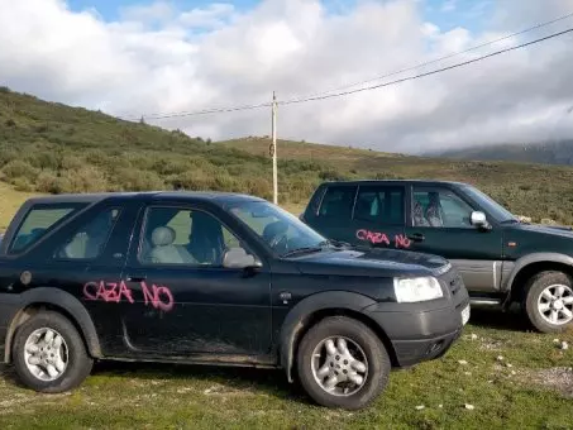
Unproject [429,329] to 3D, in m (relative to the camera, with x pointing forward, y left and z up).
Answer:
(5.30, -1.09, -0.87)

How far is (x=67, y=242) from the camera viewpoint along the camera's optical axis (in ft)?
20.7

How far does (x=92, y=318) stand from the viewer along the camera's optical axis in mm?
6037

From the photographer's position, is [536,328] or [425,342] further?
[536,328]

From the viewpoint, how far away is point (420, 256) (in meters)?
6.06

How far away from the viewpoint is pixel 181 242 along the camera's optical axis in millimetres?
6060

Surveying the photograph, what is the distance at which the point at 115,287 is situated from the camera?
19.5ft

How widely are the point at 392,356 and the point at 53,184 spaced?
30.2m

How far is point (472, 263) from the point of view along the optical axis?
8.35 metres

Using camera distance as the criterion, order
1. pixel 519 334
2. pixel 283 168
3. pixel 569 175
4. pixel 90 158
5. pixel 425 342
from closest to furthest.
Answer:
pixel 425 342
pixel 519 334
pixel 90 158
pixel 283 168
pixel 569 175

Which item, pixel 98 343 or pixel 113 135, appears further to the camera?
pixel 113 135

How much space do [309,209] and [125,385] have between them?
415cm

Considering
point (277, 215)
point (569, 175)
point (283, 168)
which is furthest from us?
point (569, 175)

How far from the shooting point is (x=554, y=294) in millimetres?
8066

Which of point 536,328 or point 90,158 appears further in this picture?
point 90,158

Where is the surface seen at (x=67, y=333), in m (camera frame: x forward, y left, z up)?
(6.10, 1.86, -1.01)

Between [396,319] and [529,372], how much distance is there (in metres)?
1.83

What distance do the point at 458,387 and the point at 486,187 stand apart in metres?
61.1

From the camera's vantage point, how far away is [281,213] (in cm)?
673

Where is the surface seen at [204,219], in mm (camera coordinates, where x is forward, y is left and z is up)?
(6011, 695, -38)

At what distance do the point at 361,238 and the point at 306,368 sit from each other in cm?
384

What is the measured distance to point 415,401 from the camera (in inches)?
216

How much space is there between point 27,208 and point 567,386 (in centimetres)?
503
